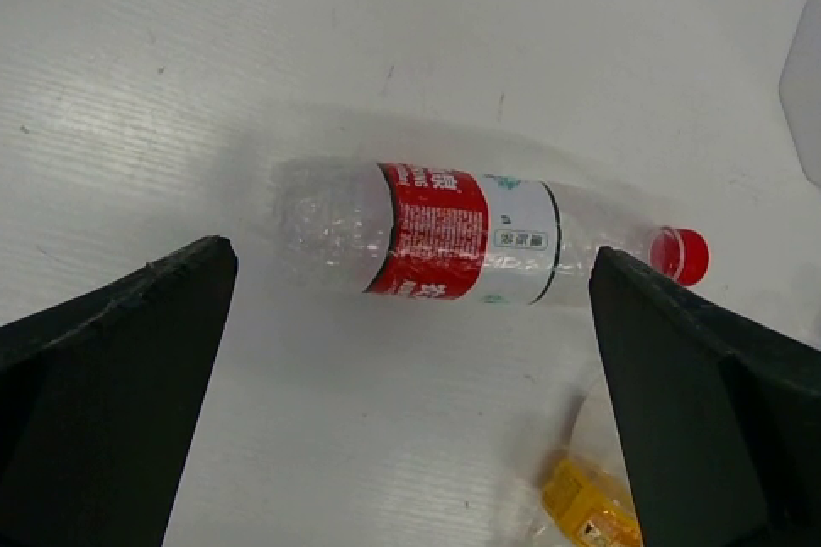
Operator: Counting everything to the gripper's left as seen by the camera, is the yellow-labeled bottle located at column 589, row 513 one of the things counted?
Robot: no
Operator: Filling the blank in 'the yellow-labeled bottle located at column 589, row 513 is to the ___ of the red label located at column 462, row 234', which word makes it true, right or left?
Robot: right
